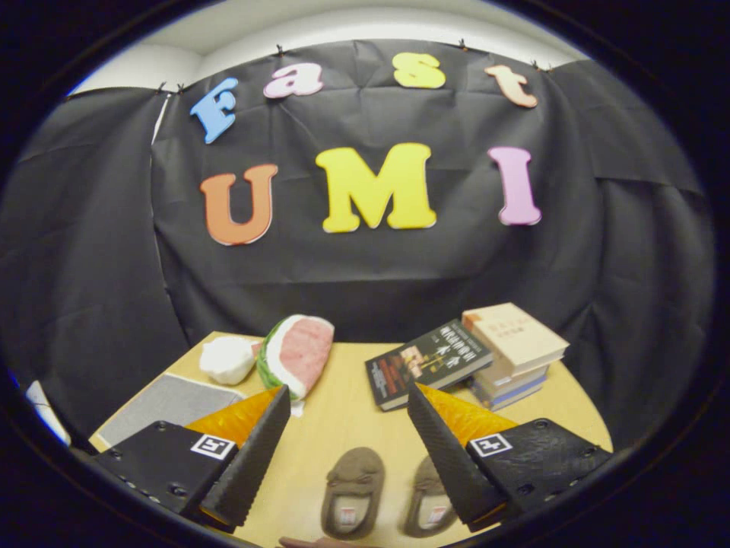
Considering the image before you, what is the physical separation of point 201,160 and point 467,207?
3.320ft

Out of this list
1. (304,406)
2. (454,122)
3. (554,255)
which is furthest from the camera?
(554,255)

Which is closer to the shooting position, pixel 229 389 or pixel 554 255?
pixel 229 389

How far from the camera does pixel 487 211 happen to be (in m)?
0.68

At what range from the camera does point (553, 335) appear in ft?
1.37

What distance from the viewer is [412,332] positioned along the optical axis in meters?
0.82

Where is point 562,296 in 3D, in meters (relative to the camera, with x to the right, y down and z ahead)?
(0.780, 0.095, 0.724)

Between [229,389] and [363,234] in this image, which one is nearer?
[229,389]

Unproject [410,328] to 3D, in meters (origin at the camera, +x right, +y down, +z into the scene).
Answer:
(0.157, 0.214, 0.817)

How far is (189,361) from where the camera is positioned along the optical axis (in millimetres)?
602

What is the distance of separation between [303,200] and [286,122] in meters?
0.35

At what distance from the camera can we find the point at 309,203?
0.74 m

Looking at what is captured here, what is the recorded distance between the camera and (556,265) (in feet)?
2.29

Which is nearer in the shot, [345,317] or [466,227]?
[466,227]

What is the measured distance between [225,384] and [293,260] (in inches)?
19.59

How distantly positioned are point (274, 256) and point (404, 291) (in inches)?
17.89

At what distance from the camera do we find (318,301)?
821 mm

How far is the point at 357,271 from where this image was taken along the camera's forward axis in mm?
781

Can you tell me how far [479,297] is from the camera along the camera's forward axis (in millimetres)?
766

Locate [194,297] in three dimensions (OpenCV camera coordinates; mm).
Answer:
(-743, 117, 877)

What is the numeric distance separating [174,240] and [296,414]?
3.003 ft

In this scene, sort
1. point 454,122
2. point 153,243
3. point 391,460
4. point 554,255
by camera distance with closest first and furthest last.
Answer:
1. point 391,460
2. point 454,122
3. point 554,255
4. point 153,243

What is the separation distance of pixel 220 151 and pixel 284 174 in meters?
0.33
